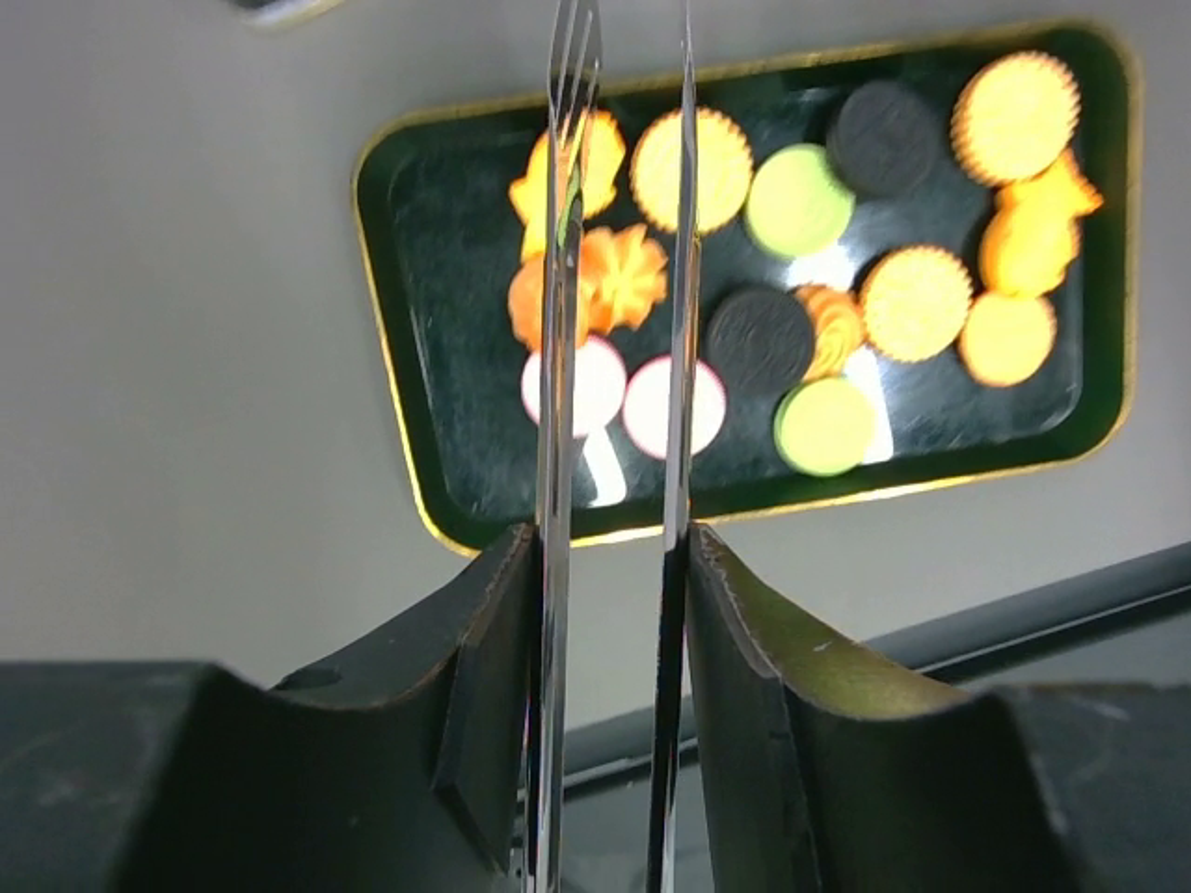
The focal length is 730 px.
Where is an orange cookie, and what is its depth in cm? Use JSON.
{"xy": [1007, 339], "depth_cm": 31.6}
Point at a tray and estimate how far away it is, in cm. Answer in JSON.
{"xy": [440, 227], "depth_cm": 30.4}
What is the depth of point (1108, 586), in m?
0.36
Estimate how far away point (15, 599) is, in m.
0.34
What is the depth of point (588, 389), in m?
0.32
